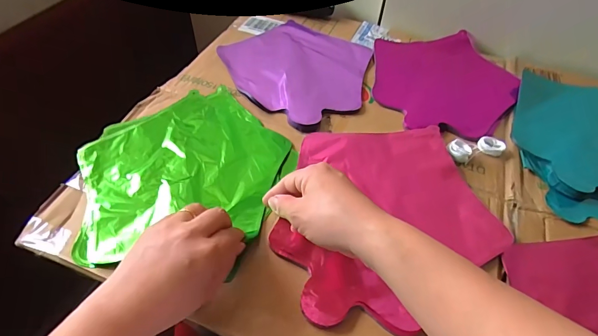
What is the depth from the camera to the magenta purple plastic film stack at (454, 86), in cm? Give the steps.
Edge pixels: (372, 86), (519, 85)
Real size across the view ~ 22.5 cm
Apparent size = sqrt((519 - 372)**2 + (86 - 85)**2) = 147 px
Focal length ~ 360 px
Depth = focal length * real size / apparent size = 360 * 22.5 / 147 = 55.1 cm
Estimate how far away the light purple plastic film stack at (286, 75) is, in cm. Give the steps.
Edge pixels: (217, 48), (362, 100)
Real size across the view ~ 23.8 cm
Apparent size = sqrt((362 - 217)**2 + (100 - 48)**2) = 154 px
Depth = focal length * real size / apparent size = 360 * 23.8 / 154 = 55.6 cm
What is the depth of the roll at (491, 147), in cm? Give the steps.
Edge pixels: (477, 140), (504, 151)
Real size across the view ~ 3.7 cm
Apparent size = sqrt((504 - 477)**2 + (151 - 140)**2) = 29 px
Depth = focal length * real size / apparent size = 360 * 3.7 / 29 = 45.9 cm
